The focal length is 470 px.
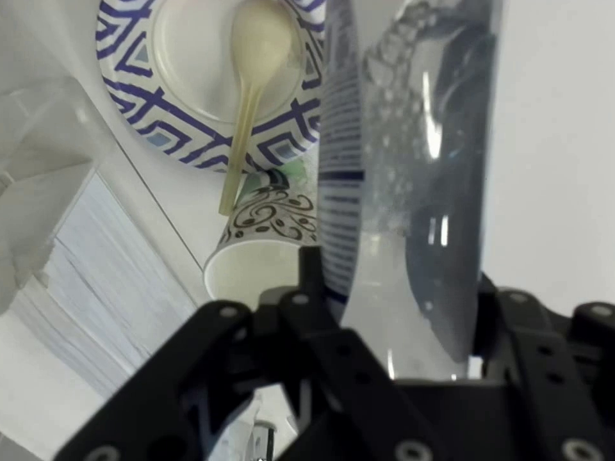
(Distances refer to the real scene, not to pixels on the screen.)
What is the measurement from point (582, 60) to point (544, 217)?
135mm

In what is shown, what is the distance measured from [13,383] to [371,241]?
9.92 inches

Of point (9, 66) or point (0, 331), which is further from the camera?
point (9, 66)

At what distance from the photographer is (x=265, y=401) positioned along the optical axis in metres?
0.658

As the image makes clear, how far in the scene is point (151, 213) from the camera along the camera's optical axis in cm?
41.4

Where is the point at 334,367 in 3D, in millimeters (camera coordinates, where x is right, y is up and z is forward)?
(5, -27, 91)

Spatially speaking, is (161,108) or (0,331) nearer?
(0,331)

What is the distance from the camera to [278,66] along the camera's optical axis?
30.8 centimetres

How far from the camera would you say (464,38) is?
0.402 ft

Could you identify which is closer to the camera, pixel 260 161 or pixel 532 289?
pixel 260 161

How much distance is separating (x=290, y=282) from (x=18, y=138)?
252 millimetres

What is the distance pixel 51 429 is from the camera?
0.309 metres

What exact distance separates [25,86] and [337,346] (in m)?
0.341

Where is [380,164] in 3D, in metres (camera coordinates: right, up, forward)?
(0.020, 0.018, 0.131)

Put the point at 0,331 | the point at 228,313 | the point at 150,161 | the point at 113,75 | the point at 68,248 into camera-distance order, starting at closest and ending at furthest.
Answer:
the point at 228,313 < the point at 0,331 < the point at 113,75 < the point at 68,248 < the point at 150,161

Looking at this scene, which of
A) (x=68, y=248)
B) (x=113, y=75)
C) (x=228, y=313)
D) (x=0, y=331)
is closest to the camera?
(x=228, y=313)

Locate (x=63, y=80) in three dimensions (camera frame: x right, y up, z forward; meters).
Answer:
(-0.175, 0.107, 0.331)

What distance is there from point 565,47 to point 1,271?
1.245ft

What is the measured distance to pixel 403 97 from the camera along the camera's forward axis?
127 millimetres

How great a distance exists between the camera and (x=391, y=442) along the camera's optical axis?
7.1 cm

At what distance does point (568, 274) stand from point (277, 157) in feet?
0.986

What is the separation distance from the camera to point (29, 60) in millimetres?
322

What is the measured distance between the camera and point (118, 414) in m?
0.084
